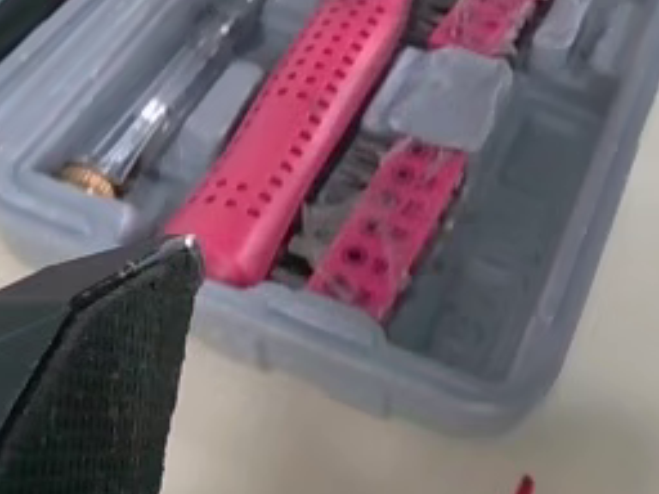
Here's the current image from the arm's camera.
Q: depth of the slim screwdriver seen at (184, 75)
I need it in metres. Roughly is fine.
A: 0.24
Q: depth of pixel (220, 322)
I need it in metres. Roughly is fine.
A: 0.19
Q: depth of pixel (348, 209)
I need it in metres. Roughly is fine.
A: 0.21
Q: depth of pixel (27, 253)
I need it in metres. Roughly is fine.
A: 0.20
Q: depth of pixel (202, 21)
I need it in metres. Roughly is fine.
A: 0.25
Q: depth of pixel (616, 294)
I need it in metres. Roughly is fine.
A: 0.22
